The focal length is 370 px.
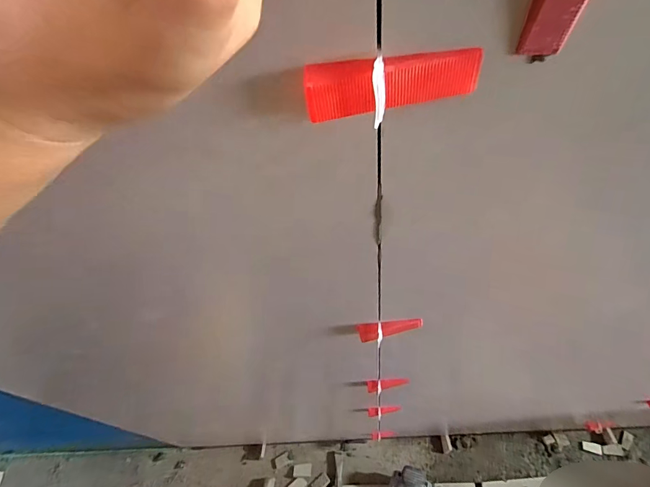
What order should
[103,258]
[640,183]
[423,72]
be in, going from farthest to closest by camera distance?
[103,258]
[640,183]
[423,72]

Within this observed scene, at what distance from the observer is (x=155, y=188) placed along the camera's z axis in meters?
0.989

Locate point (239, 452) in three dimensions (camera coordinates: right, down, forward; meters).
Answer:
(-0.253, 0.624, 1.120)

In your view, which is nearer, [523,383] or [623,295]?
[623,295]

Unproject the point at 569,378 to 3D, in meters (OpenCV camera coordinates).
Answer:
(0.655, 0.364, 0.958)

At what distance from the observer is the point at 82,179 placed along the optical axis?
870 mm

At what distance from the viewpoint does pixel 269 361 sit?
1180 mm

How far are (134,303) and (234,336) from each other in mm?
294

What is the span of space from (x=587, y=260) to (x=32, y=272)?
126.3 cm

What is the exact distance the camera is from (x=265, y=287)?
118.0cm

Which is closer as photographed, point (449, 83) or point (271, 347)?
point (449, 83)

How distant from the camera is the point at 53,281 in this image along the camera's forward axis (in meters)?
0.882

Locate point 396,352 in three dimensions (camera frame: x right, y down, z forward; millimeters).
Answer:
(223, 340, 1146)

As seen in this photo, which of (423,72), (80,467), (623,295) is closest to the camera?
(423,72)

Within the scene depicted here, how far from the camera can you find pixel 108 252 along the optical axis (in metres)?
0.972

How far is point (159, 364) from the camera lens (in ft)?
3.582

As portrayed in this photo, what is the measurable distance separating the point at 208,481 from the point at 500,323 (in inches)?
38.02

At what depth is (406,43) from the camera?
0.567 feet

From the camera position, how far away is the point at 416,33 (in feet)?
0.555

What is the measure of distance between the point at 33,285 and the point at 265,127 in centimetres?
88.5

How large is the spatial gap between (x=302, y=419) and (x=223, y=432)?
0.234 metres
